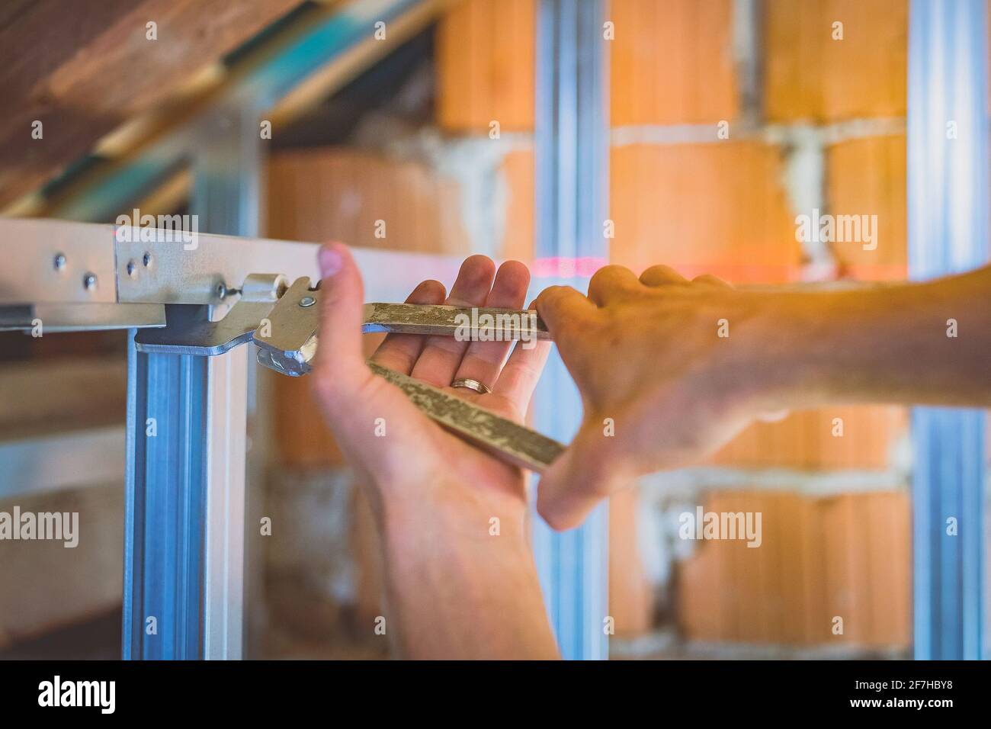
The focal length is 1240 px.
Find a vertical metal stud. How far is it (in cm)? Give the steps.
Position in the image: (194, 451)
Edge pixels: (171, 658), (226, 114)
Size in the image = √((226 − 171)² + (658 − 114)²) = 547 px
True size ≈ 29.8 cm
Distance = focal length × true size / size in the image = 1240 × 29.8 / 547 = 67.6 cm
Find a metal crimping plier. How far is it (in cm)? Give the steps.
Position in the image: (298, 348)
Edge pixels: (168, 306), (563, 446)
Size in the image = √((563 − 168)² + (446 − 306)²) = 419 px
True size ≈ 21.4 cm
Distance = focal length × true size / size in the image = 1240 × 21.4 / 419 = 63.3 cm
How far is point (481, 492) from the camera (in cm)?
62.5
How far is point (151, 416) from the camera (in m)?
0.674
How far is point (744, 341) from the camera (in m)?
0.559
